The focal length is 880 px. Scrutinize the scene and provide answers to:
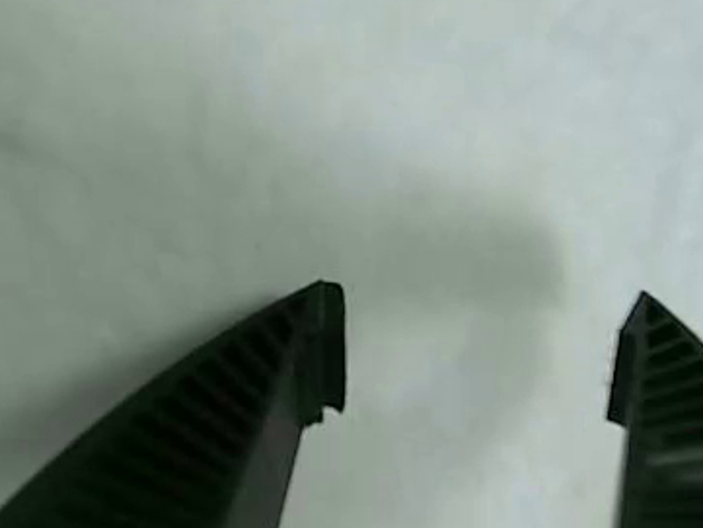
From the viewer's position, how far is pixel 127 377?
13.0cm

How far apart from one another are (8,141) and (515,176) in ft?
0.242

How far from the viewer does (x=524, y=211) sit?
0.446 feet

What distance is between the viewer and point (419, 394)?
13.7cm

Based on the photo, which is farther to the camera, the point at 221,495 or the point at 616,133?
the point at 616,133

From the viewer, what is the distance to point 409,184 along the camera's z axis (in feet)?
0.435

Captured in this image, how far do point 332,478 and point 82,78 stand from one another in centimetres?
6.8

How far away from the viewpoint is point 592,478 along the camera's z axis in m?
0.143

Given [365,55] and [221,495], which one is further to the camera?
[365,55]

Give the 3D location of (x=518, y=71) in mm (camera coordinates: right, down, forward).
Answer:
(26, -29, 133)

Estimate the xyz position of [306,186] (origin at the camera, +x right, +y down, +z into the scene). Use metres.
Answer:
(-0.007, -0.011, 0.130)

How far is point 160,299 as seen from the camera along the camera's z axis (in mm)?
129

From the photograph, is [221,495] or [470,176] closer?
[221,495]

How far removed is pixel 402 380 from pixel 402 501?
18 mm

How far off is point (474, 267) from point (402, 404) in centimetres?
2.3

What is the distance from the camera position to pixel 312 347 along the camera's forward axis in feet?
0.392

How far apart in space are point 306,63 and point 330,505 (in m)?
0.066

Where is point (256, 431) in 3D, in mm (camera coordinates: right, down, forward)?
(-11, 19, 102)

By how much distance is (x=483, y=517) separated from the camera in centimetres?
14.1

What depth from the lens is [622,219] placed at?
0.455 feet
